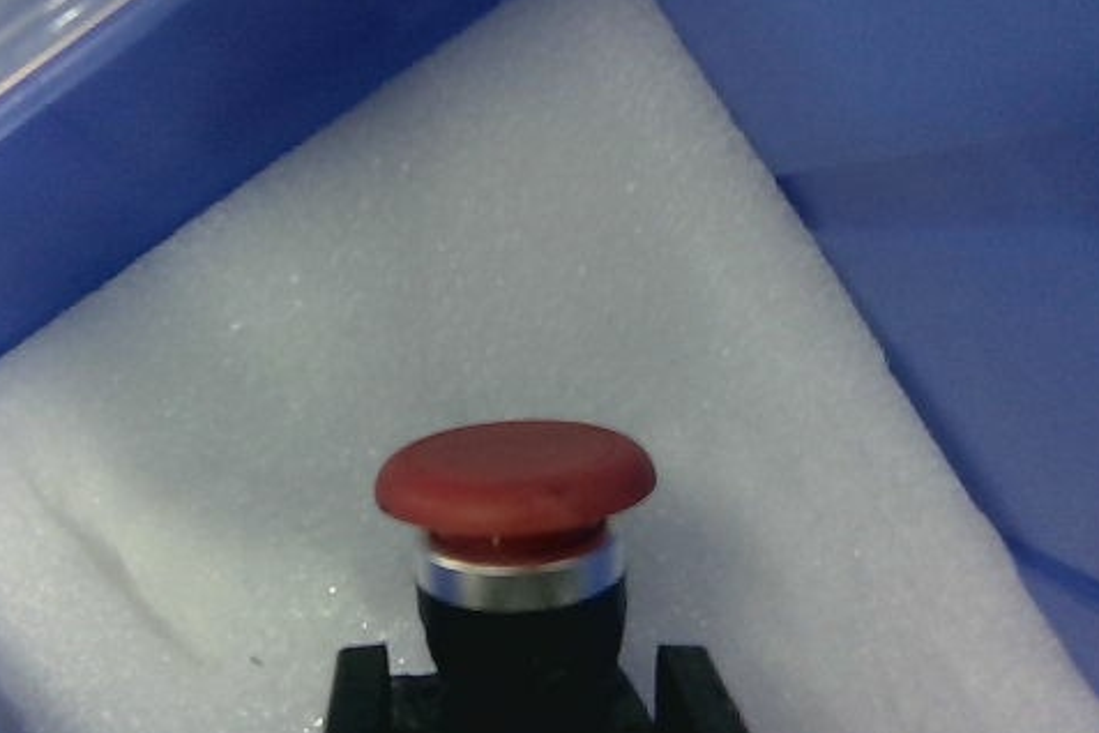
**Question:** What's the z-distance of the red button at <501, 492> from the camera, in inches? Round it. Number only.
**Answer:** 6

